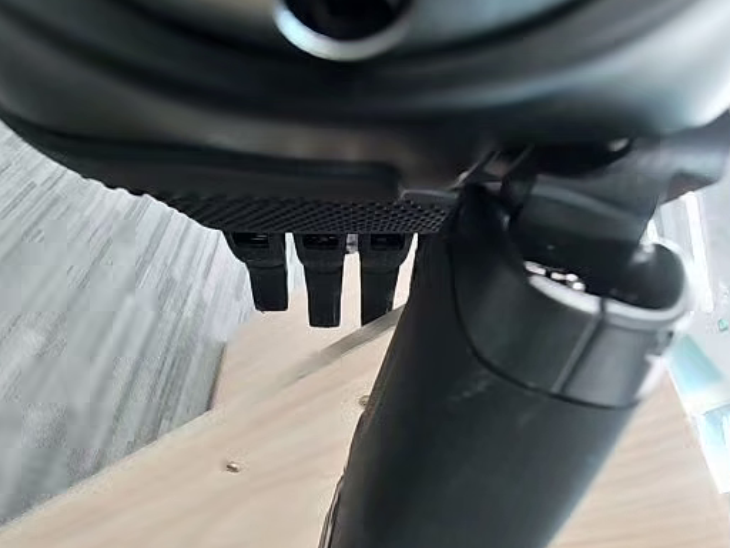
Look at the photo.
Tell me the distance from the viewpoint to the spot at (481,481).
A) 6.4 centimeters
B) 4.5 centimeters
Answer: A
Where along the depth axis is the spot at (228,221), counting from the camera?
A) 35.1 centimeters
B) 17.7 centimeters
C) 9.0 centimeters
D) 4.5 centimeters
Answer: C
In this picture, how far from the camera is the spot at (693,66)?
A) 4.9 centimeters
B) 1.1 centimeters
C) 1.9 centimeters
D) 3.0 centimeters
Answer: A
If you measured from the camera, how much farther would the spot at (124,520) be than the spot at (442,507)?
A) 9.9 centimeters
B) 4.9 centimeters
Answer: B
